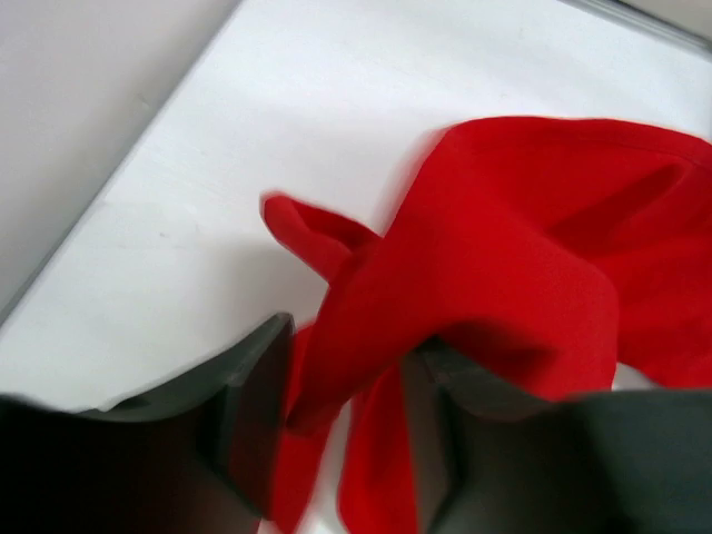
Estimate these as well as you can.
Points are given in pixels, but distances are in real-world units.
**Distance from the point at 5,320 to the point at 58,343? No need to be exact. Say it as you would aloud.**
Five centimetres

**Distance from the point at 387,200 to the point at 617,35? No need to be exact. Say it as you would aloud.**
Thirty-five centimetres

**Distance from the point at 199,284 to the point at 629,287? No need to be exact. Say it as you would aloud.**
Thirty-four centimetres

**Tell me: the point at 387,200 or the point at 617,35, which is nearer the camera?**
The point at 387,200

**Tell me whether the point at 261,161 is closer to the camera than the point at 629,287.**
No

